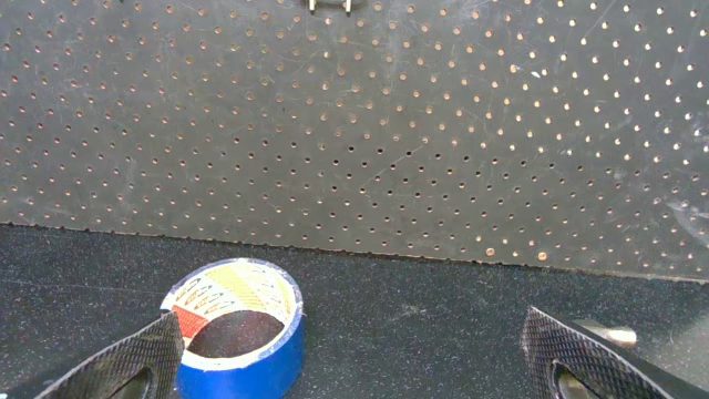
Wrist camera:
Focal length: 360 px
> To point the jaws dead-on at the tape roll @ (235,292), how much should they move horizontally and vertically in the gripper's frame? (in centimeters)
9.2 cm to the left / 11.8 cm down
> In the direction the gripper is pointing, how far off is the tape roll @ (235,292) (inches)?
5.4 in
